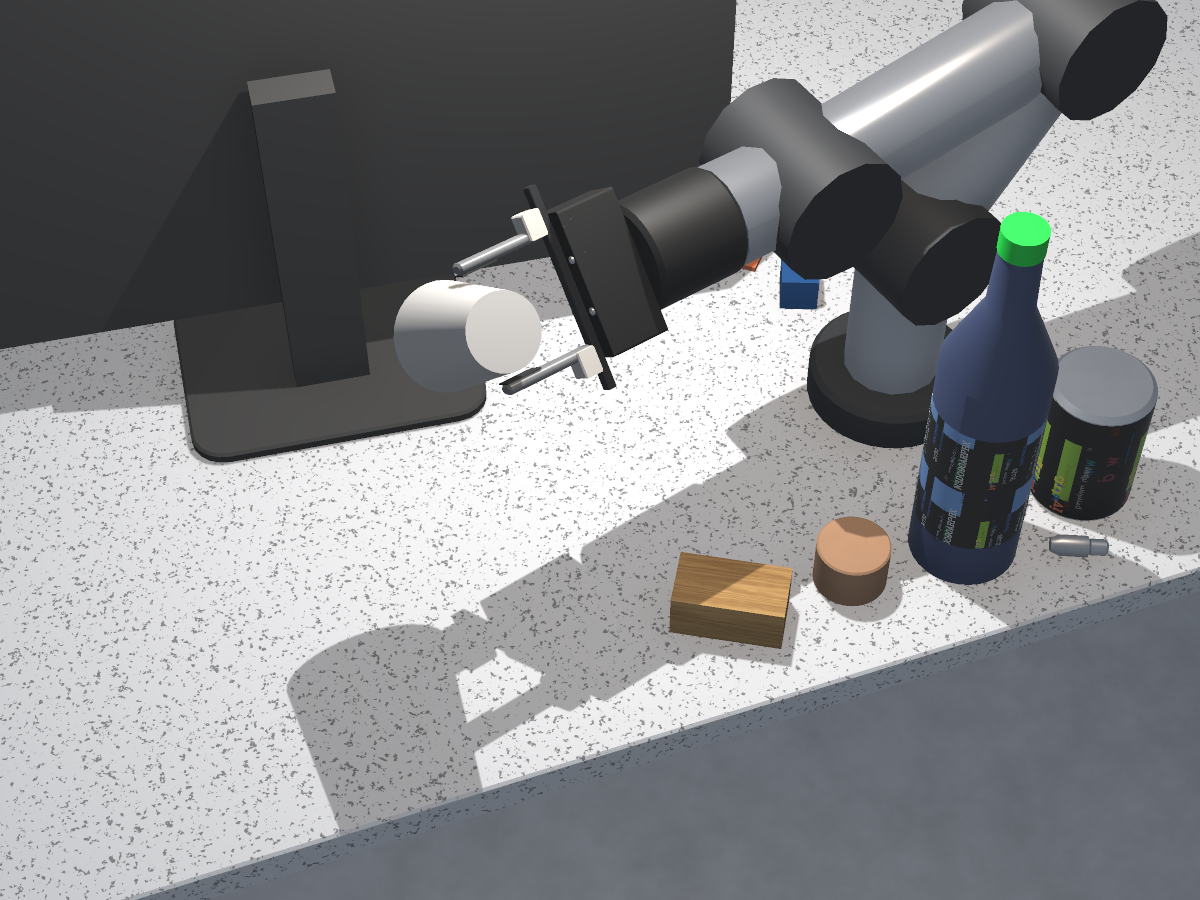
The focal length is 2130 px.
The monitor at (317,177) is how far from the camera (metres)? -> Estimated at 1.44 meters.
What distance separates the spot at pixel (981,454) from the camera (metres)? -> It's 1.37 meters away.
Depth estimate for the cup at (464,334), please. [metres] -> 1.23 meters or so.
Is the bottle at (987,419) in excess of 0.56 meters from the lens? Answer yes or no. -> Yes.
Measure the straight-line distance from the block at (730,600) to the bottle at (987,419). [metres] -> Looks like 0.21 meters.
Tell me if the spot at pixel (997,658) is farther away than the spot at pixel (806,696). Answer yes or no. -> Yes.
